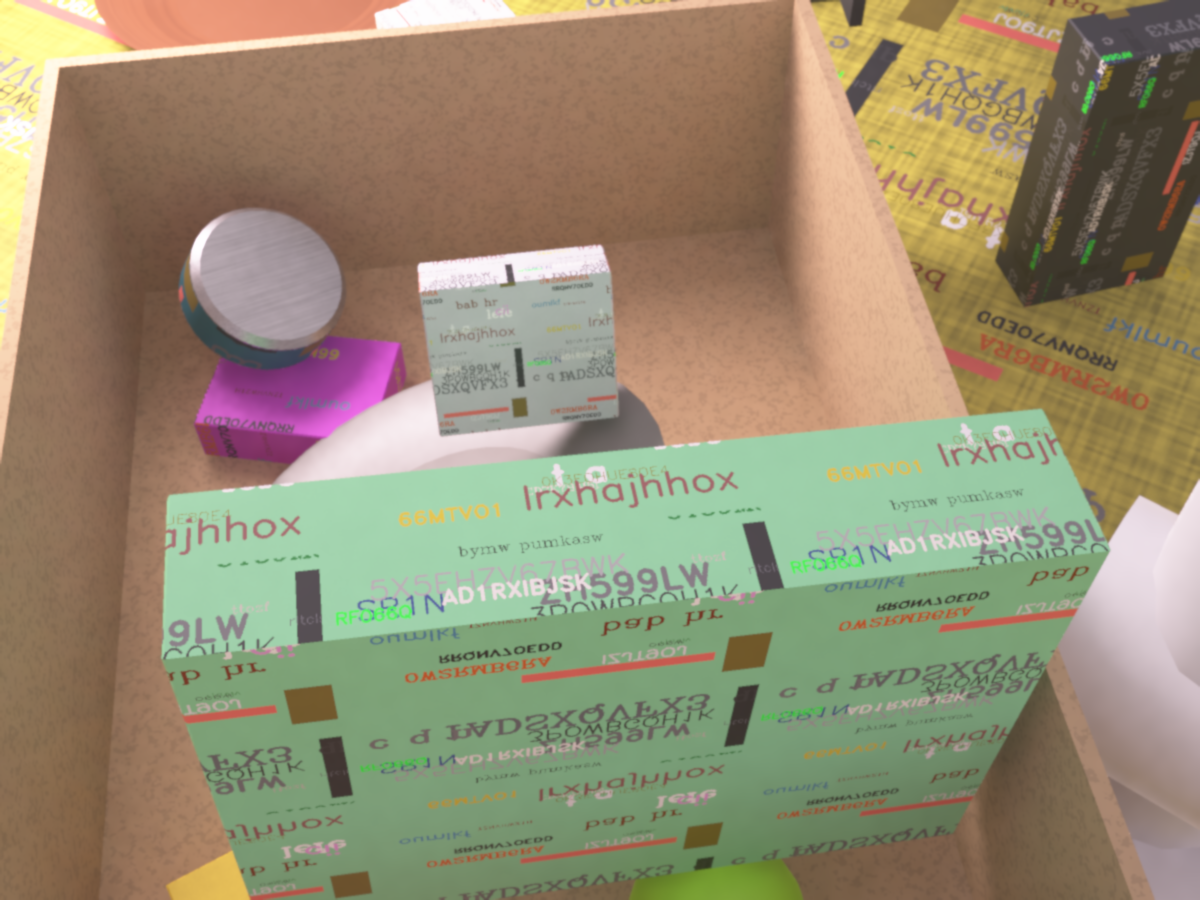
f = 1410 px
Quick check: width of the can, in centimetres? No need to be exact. 8
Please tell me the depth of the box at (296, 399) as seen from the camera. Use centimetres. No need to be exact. 77
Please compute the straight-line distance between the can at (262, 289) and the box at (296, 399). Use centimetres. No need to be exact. 6
